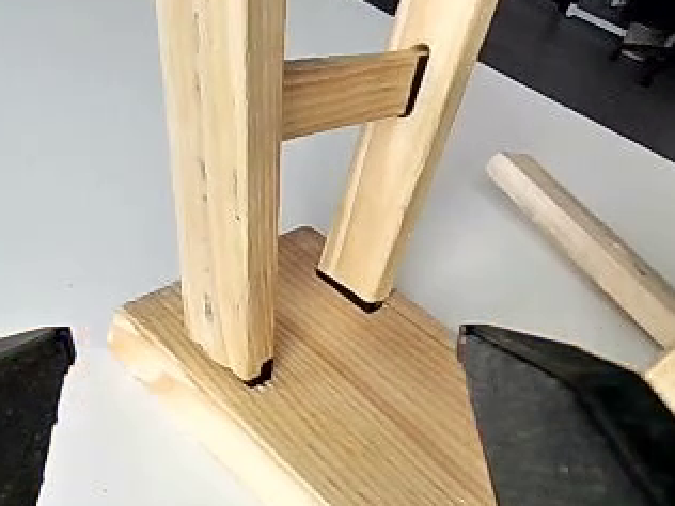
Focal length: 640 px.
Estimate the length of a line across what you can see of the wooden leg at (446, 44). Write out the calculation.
True size ≈ 3.5 cm
Edge pixels: (394, 27), (477, 55)
Size in the image = √((477 - 394)² + (55 - 27)²) = 88 px
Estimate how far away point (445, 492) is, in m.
0.253
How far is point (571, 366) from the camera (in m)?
0.074
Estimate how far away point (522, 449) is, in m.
0.080
